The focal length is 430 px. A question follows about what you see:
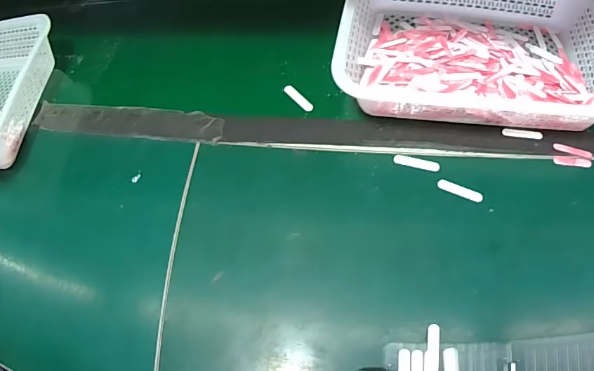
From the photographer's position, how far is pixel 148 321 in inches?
17.42

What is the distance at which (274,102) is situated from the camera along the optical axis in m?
0.55

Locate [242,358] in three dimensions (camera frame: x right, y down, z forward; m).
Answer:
(-0.063, 0.173, 0.411)

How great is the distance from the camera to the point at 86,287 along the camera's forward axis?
46.9 cm

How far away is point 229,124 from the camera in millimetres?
539

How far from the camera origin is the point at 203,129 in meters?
0.54

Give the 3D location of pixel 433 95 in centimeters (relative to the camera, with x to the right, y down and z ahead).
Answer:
(15.6, -10.4, 47.5)

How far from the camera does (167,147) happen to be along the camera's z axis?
1.747 feet

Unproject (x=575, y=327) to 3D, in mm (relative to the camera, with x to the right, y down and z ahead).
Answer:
(273, 162, 366)

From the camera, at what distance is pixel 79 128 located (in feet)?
1.89

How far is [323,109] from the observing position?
536mm

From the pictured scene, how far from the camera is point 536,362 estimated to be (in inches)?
13.76
